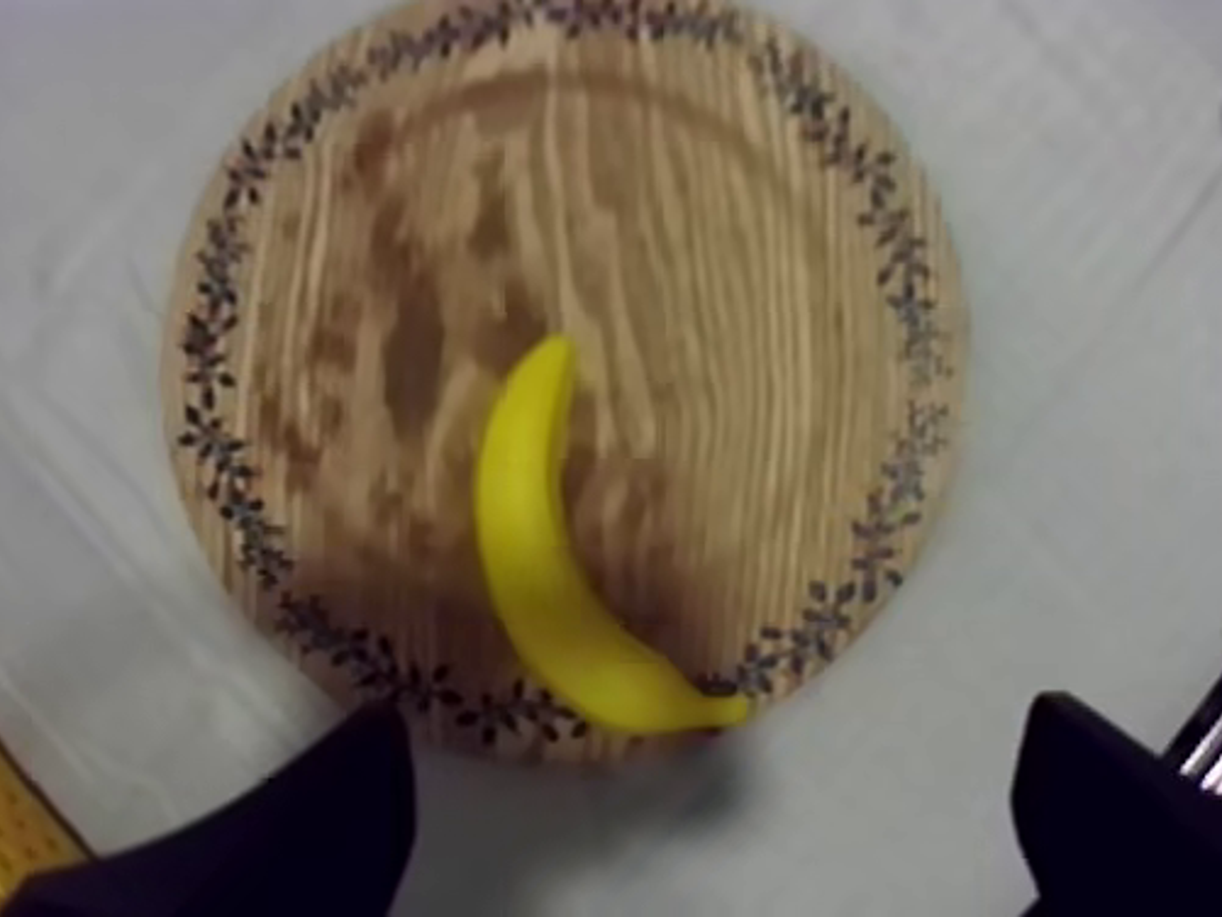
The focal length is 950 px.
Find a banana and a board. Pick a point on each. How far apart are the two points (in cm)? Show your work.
Banana: pixel (552, 559), depth ~ 33.7 cm
Board: pixel (684, 318), depth ~ 35.9 cm
Gap across the image ~ 10.2 cm
Depth gap = 35.9 - 33.7 = 2.2 cm
Distance = sqrt(gap across the image**2 + depth gap**2) = sqrt(10.2**2 + 2.2**2) = 10.4 cm
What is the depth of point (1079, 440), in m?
0.366
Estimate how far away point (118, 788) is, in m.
0.351
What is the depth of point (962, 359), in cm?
35.5
